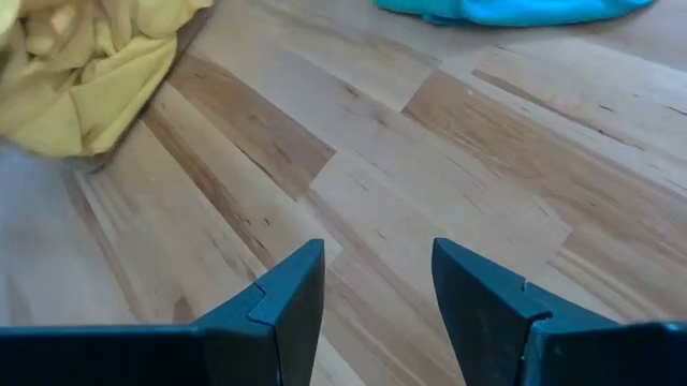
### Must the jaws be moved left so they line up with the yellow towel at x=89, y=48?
yes

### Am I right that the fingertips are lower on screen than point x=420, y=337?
no

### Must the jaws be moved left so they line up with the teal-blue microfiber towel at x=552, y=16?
no

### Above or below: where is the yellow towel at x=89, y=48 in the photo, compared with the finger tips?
above

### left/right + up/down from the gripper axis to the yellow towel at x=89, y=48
left 21.2 centimeters; up 6.7 centimeters

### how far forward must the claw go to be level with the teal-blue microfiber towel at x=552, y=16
12.8 centimeters

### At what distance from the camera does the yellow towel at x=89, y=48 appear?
26.5 centimeters

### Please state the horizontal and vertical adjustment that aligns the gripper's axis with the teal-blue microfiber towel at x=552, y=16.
right 10.6 centimeters; up 8.2 centimeters

